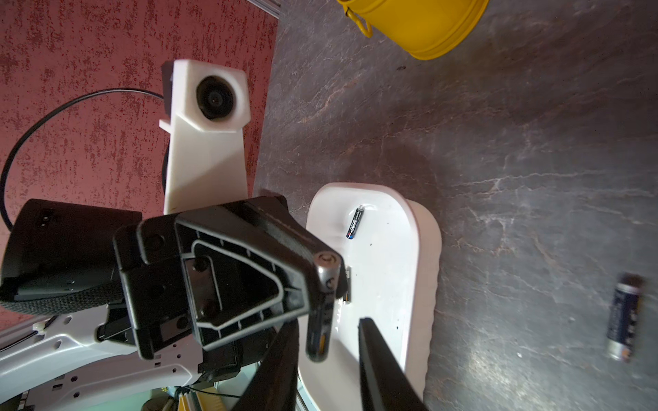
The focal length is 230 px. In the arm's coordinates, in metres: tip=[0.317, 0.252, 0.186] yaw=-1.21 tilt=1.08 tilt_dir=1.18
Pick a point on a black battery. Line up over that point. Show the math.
Black battery: pixel (317, 341)
Where the gripper would land: (326, 332)
Error right in the image ≈ 0.004 m
Error up in the image ≈ 0.000 m
Image right, in the arm's axes = (cos(yaw), sin(yaw)) = (cos(-1.21), sin(-1.21)) = (0.353, -0.936)
Image up, in the arm's axes = (-sin(yaw), cos(yaw)) = (0.936, 0.353)
Move = error right × image right + error up × image up = 0.004 × (0.353, -0.936) + 0.000 × (0.936, 0.353) = (0.001, -0.004) m
Goal = tip + move = (0.317, 0.252) + (0.001, -0.004) = (0.318, 0.248) m
Distance to move = √(0.001² + (-0.004)²) = 0.004 m
Lined up before the move (within 0.02 m)? 0.004 < 0.02, so yes
